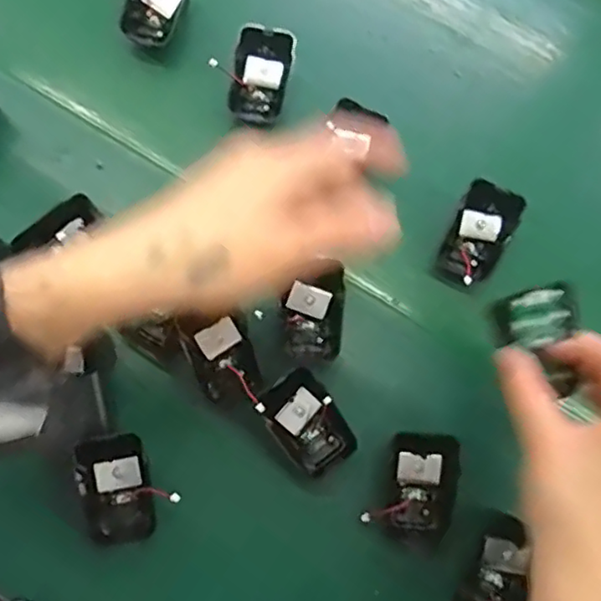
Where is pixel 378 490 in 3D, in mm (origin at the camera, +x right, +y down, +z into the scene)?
(51, 125, 403)

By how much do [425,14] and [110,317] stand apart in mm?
407

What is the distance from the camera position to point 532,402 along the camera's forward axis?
1.072 ft

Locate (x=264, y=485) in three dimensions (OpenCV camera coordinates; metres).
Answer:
(-0.024, 0.124, 0.412)

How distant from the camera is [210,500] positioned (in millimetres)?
407

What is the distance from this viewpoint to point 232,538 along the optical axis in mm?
405

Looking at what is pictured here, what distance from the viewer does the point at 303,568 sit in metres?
0.398

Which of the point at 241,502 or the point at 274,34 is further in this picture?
the point at 274,34

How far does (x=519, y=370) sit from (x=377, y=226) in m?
0.126

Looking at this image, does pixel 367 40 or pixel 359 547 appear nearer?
pixel 359 547

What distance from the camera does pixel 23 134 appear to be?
46.0cm

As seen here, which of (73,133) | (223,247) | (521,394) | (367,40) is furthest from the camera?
(367,40)

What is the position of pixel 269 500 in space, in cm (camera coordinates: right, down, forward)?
(-2.0, 13.4, 41.1)

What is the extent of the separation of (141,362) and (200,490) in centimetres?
9.6

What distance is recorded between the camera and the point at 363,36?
1.715ft

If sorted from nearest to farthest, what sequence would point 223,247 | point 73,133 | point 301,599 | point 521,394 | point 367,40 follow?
point 223,247 → point 521,394 → point 301,599 → point 73,133 → point 367,40

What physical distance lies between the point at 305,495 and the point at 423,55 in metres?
0.367

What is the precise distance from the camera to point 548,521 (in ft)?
1.001

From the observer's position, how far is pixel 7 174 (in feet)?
1.515

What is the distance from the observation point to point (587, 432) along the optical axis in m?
0.304

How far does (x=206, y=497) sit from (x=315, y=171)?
0.236m

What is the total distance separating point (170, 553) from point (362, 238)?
253 millimetres

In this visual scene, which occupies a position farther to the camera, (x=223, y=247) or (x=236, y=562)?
(x=236, y=562)
